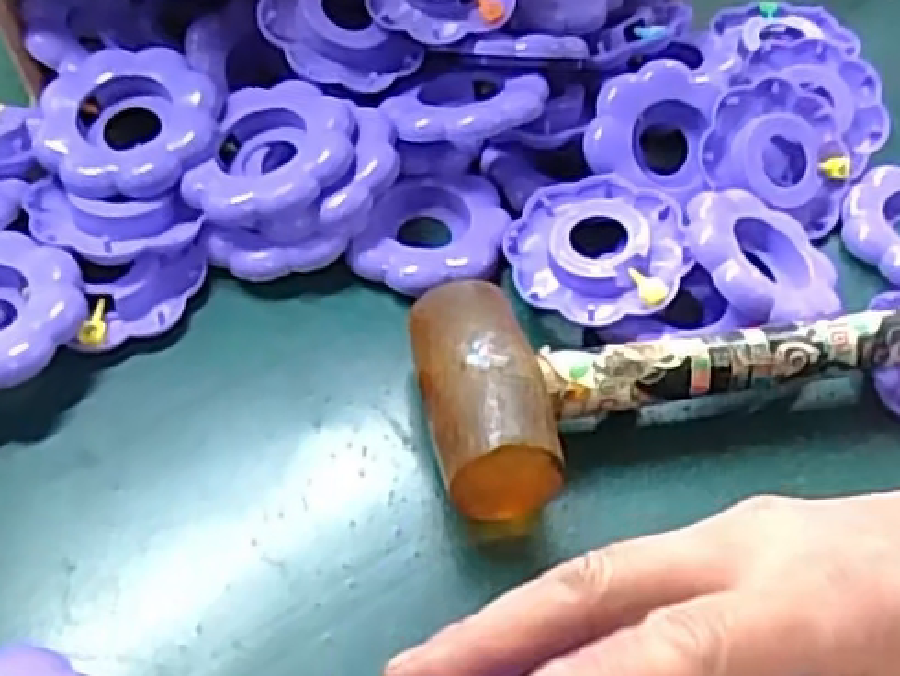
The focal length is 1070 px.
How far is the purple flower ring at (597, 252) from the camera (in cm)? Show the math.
Opposite edges: (505, 256), (690, 256)
Real size ≈ 8.7 cm
Size in pixels = 690 - 505 = 185 px
Depth = focal length * real size / size in pixels = 1070 * 8.7 / 185 = 50.3 cm
